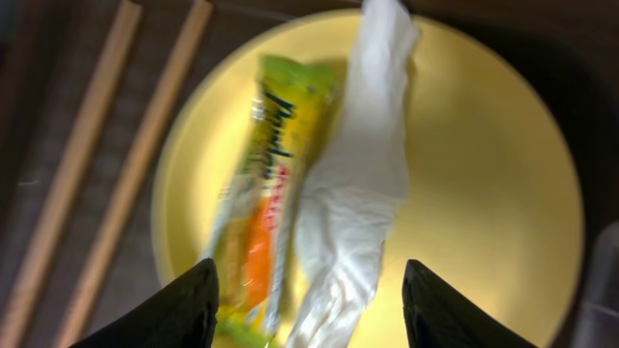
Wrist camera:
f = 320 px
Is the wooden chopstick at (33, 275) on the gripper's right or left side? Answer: Left.
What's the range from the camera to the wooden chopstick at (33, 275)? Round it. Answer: Its depth is about 7 inches.
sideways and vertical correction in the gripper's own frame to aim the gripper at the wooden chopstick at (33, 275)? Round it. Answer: The gripper should go 6 inches left and 2 inches down.
